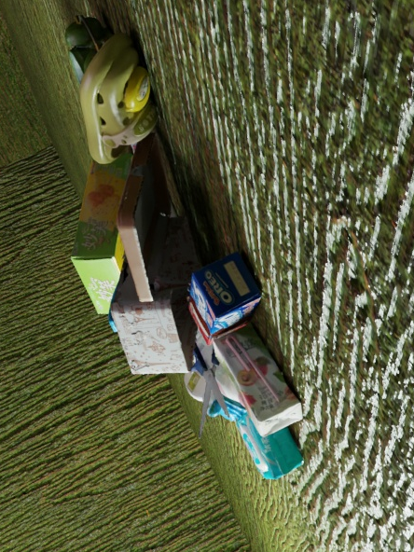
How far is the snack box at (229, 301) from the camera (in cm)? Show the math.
Opposite edges: (195, 317), (258, 284)
Actual size ~ 8.0 cm
Size in pixels = sqrt((258 - 195)**2 + (317 - 284)**2) = 71 px
Focal length ~ 860 px
Distance from the camera = focal length * actual size / size in pixels = 860 * 8.0 / 71 = 96.9 cm
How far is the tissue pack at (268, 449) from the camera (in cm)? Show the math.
Opposite edges: (245, 413), (278, 478)
Actual size ~ 9.5 cm
Size in pixels = sqrt((278 - 245)**2 + (478 - 413)**2) = 73 px
Distance from the camera = focal length * actual size / size in pixels = 860 * 9.5 / 73 = 111.9 cm
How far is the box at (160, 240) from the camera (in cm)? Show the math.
Opposite edges: (154, 135), (138, 375)
Actual size ~ 29.7 cm
Size in pixels = sqrt((154 - 138)**2 + (375 - 135)**2) = 241 px
Distance from the camera = focal length * actual size / size in pixels = 860 * 29.7 / 241 = 106.0 cm
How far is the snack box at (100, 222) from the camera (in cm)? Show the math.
Opposite edges: (120, 154), (106, 316)
Actual size ~ 25.5 cm
Size in pixels = sqrt((120 - 106)**2 + (316 - 154)**2) = 163 px
Distance from the camera = focal length * actual size / size in pixels = 860 * 25.5 / 163 = 134.5 cm
